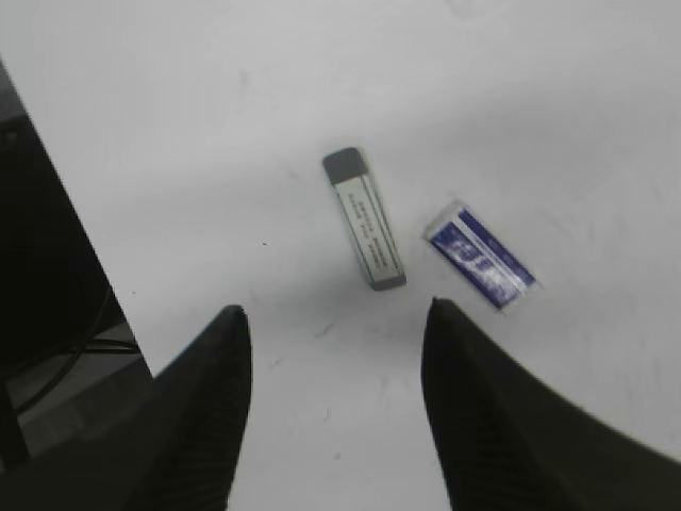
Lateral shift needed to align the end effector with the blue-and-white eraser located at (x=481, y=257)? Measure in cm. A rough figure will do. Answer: My estimate is 6 cm right.
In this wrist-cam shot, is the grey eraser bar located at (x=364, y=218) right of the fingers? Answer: yes
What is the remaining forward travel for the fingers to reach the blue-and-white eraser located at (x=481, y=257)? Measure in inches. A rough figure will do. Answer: 4 in along the approach axis.
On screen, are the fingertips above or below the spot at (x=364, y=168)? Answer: The fingertips appear below the spot at (x=364, y=168) in the picture.
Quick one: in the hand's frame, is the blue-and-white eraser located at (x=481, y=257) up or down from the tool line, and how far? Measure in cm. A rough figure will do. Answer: It's 2 cm down.
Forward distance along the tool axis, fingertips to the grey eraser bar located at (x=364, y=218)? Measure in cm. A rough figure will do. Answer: Estimated 10 cm.
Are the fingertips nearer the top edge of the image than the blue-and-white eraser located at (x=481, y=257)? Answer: No.
